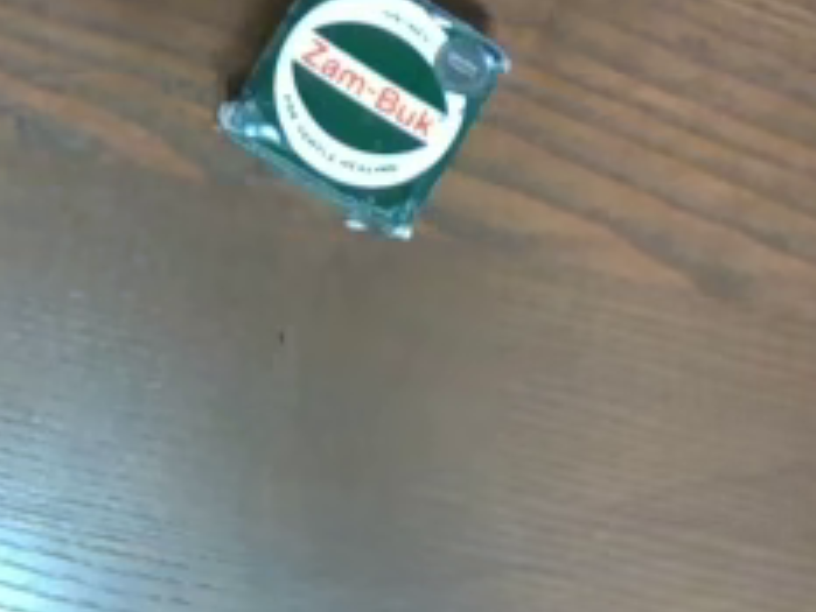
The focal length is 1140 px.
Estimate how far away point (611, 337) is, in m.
0.360
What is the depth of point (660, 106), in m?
0.361
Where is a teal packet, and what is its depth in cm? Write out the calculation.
Location: (355, 110)
Endpoints: (305, 187), (428, 0)
Apparent span = sqrt((428 - 305)^2 + (187 - 0)^2) = 224 px
Actual span: about 6.4 cm
Distance = focal length * actual span / apparent span = 1140 * 6.4 / 224 = 32.6 cm
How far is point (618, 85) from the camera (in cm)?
35.9
